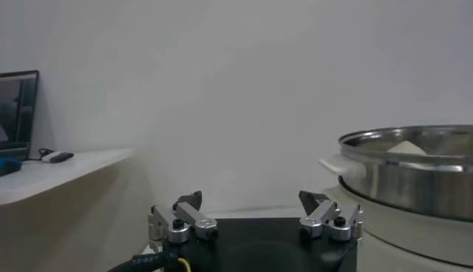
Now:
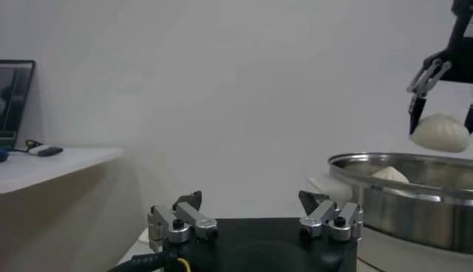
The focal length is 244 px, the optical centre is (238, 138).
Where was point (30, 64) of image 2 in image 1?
[34, 74]
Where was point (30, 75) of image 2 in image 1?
[36, 85]
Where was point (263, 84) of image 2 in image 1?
[265, 69]
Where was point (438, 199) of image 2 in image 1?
[460, 169]
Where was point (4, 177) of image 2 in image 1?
[18, 185]
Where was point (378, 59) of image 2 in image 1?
[384, 30]
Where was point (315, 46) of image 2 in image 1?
[316, 23]
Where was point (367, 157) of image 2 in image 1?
[380, 133]
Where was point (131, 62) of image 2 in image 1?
[131, 61]
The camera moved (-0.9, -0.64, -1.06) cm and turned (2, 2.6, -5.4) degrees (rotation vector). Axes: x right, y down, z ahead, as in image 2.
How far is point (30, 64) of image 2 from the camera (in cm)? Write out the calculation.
Same point in image 1: (34, 74)
Lens distortion: small
Without the rotation = (34, 74) rotated by (-2, -2.6, 5.4) degrees = (24, 61)
Parallax in x = 24 - 30 = -6 px, too small to triangulate
Depth ≈ 64.6 cm
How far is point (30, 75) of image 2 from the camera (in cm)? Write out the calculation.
Same point in image 1: (36, 85)
Lens distortion: small
Without the rotation = (36, 85) rotated by (-2, -2.6, 5.4) degrees = (24, 72)
Parallax in x = 24 - 30 = -6 px, too small to triangulate
Depth ≈ 64.5 cm
